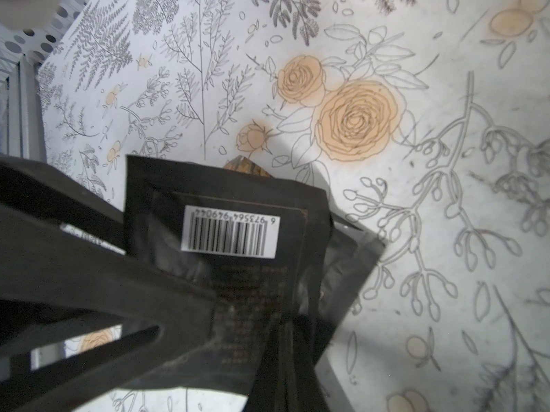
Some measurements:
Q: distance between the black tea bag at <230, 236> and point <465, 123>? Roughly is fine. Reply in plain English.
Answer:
distance from the black tea bag at <230, 236> to point <465, 123> is roughly 99 mm
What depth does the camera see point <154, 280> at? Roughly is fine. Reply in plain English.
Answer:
Point <154, 280> has a depth from the camera of 67 mm.
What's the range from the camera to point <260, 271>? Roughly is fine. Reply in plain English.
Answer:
Seen from the camera, point <260, 271> lies at a depth of 93 mm.
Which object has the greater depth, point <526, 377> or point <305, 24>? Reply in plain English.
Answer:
When point <526, 377> and point <305, 24> are compared by camera distance, the farther is point <305, 24>.
